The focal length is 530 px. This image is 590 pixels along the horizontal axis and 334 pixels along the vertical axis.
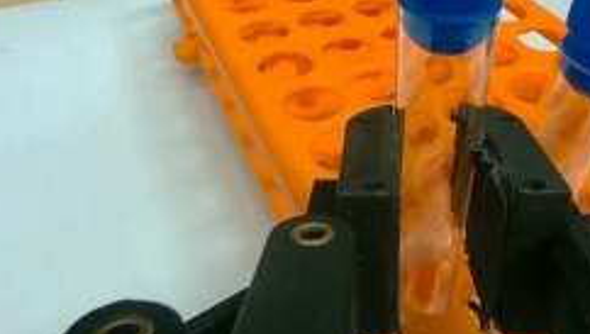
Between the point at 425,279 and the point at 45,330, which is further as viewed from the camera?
the point at 45,330

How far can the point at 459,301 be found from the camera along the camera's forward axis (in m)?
0.098

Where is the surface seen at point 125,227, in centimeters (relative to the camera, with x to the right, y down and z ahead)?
(-5.8, 2.1, 19.7)

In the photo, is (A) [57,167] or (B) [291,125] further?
(A) [57,167]

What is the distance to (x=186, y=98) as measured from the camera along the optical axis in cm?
24.7

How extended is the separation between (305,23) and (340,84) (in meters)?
0.045

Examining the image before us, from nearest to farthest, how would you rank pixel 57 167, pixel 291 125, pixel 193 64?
pixel 291 125 < pixel 57 167 < pixel 193 64

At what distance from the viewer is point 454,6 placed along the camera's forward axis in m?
0.063

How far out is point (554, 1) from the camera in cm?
29.3

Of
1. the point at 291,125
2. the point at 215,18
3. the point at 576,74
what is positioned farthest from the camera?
the point at 215,18

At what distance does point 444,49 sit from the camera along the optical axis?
0.067 meters

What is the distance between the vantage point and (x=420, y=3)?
0.210 ft

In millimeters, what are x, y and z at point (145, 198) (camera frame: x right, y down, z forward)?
(-54, 11, 206)

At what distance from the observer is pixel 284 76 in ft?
0.589

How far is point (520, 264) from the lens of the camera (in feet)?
0.225

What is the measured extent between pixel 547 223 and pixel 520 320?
0.017 meters

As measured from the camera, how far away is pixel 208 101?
0.245m

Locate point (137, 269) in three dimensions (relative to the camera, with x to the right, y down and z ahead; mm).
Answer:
(-50, 33, 185)

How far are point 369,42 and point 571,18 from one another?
110 millimetres

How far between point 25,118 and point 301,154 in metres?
0.153

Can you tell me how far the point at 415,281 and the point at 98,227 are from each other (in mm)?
138
